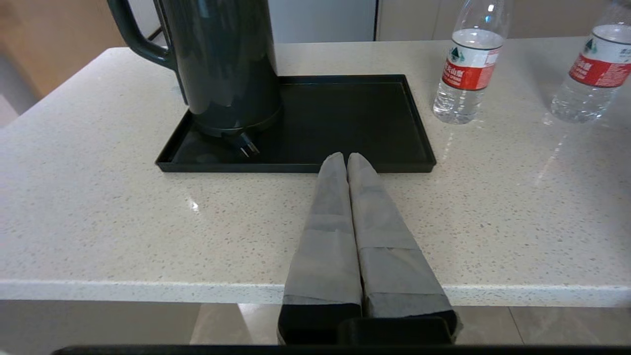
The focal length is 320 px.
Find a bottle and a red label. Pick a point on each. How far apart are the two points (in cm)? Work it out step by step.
Bottle: at (480, 31), depth ≈ 38.1 cm
Red label: at (597, 73), depth ≈ 41.0 cm
Difference in the image plane ≈ 17.2 cm
Depth difference = 41.0 - 38.1 = 2.9 cm
Straight-line distance = √(difference in the image plane² + depth difference²) = √(17.2² + 2.9²) = 17.4 cm
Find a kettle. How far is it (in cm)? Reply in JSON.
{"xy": [218, 55], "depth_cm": 38.2}
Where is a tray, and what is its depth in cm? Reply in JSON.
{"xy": [351, 114], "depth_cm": 49.5}
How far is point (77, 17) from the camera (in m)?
1.987
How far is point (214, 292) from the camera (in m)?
0.307
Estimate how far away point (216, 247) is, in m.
0.331
